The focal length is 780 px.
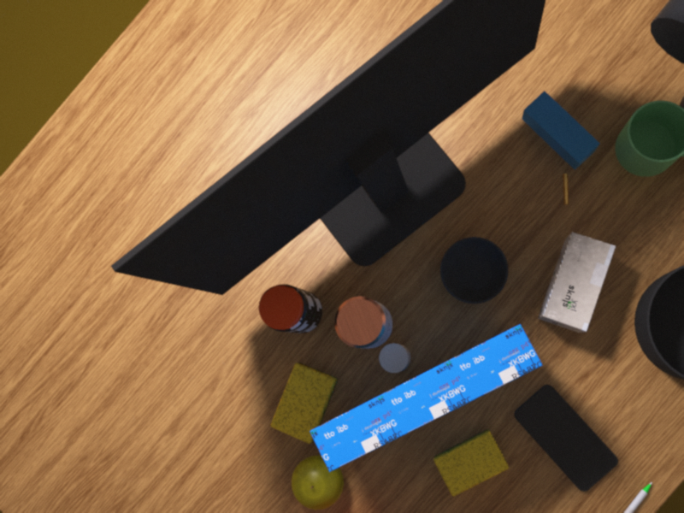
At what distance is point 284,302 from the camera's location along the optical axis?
109.0 centimetres

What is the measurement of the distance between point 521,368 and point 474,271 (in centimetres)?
26.9

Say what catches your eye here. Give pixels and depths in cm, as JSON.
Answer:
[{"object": "bowl", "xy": [474, 270], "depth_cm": 119.6}, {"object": "sponge", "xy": [470, 462], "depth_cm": 113.7}, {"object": "monitor", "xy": [341, 143], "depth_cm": 90.5}, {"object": "phone", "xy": [566, 438], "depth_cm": 114.2}]

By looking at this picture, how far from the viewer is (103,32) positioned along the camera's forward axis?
2.086 meters

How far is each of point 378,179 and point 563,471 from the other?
511 mm

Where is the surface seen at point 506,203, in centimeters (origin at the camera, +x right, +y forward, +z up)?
(25.5, 120.4, 8.3)

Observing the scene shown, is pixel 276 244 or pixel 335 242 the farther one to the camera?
pixel 335 242

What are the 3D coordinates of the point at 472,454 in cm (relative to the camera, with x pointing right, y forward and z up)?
(19.1, 113.8, -29.0)

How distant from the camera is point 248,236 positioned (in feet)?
3.201

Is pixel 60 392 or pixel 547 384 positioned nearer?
pixel 547 384

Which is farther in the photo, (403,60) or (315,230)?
(315,230)

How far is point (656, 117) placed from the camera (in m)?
1.158

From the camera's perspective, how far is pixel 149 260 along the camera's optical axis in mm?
823

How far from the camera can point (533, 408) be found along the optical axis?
1155 mm

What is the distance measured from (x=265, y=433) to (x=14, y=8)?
5.053 ft

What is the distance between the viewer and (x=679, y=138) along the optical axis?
3.751 ft

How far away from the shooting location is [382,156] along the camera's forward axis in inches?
37.85

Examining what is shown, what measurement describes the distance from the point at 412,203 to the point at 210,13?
1.580 feet
